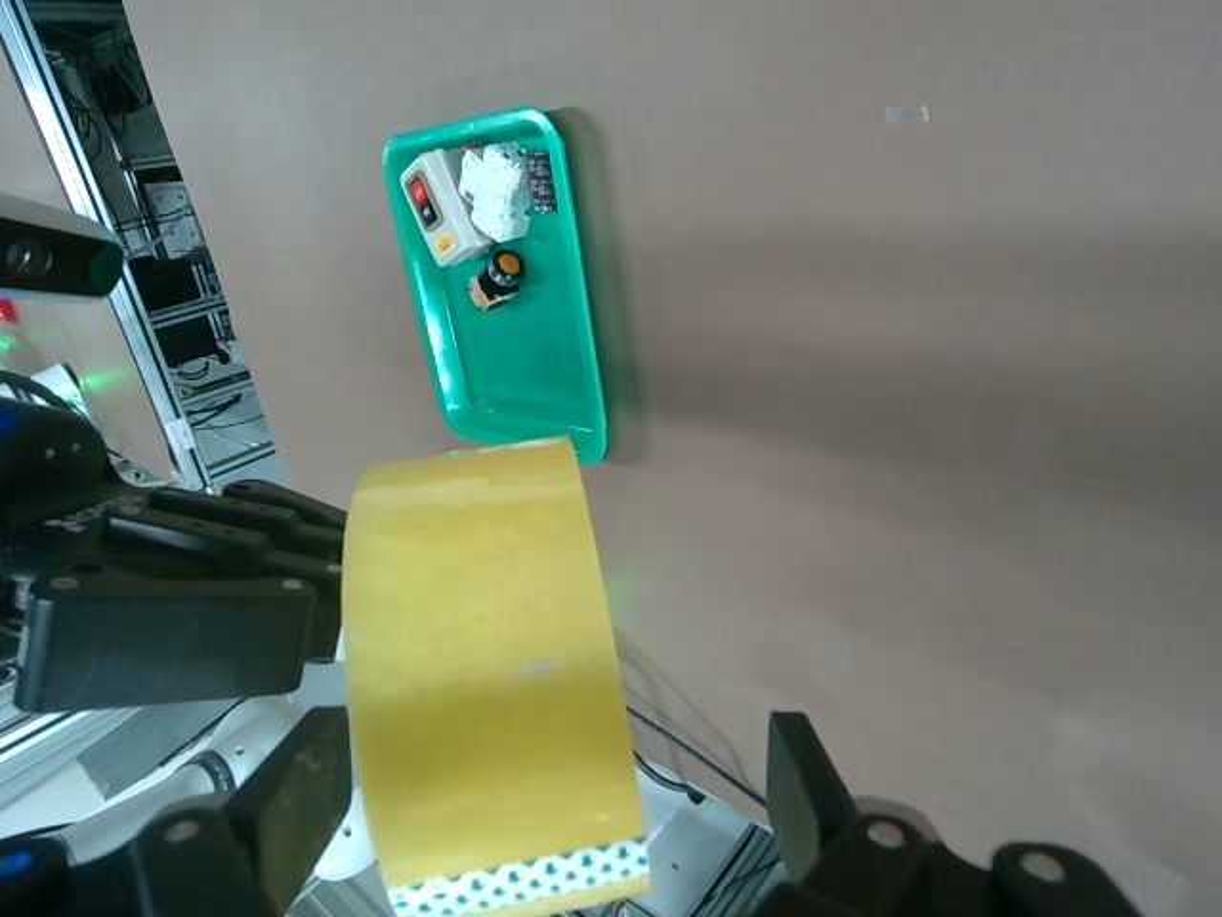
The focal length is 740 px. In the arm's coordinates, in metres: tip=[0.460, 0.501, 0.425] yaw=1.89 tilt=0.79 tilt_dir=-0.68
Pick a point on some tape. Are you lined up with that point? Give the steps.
Tape: pixel (489, 648)
Spot straight below the gripper: (567, 730)
Offset right in the picture: about -0.009 m
Offset up in the picture: about 0.026 m
Picture right, in the arm's axes = (cos(yaw), sin(yaw)) = (cos(1.89), sin(1.89)) = (-0.314, 0.949)
Picture up, in the arm's axes = (-sin(yaw), cos(yaw)) = (-0.949, -0.314)
Move = offset right * picture right + offset up * picture up = -0.009 * (-0.314, 0.949) + 0.026 * (-0.949, -0.314) = (-0.022, -0.017) m
New position = tip + move = (0.460, 0.501) + (-0.022, -0.017) = (0.438, 0.484) m
Length of the move = sqrt((-0.022)^2 + (-0.017)^2) = 0.028 m
Lined up (within 0.02 m)? 0.028 >= 0.02, so no
